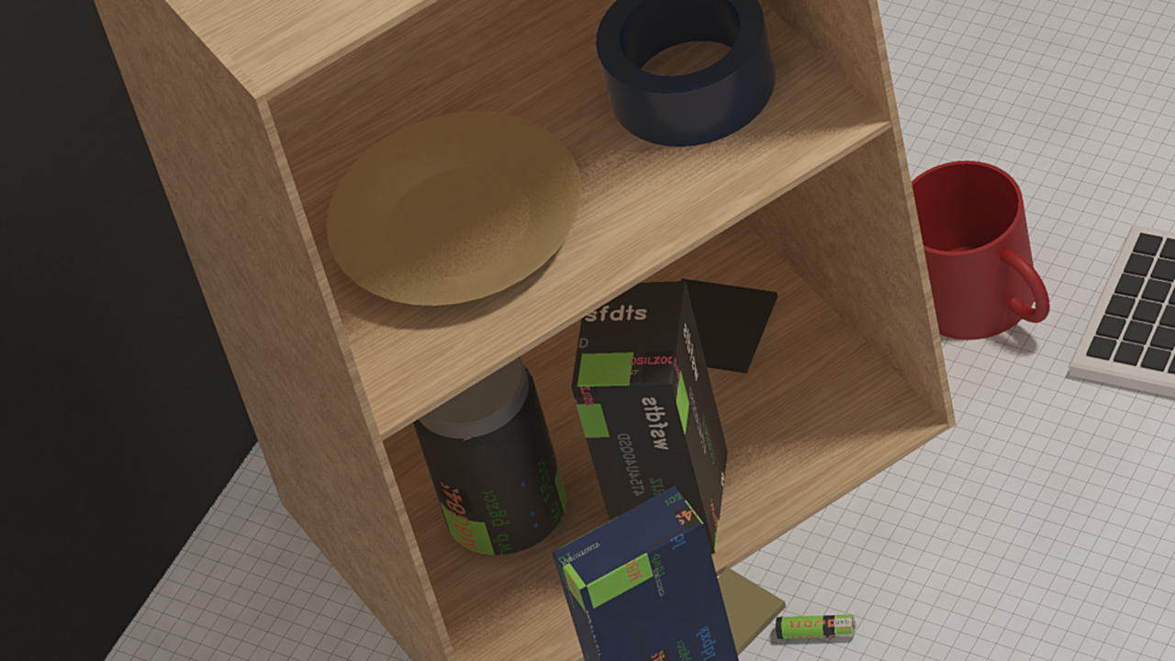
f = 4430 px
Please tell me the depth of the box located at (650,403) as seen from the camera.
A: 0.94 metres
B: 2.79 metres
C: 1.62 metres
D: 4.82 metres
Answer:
B
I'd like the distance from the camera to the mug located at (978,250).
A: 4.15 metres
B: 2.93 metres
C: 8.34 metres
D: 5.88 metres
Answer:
B
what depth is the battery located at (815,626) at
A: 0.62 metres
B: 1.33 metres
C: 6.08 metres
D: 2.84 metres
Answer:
D
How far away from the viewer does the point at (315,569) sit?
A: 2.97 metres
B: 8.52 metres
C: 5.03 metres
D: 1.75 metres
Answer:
A
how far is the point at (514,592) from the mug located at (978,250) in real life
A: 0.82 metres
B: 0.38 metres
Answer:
B
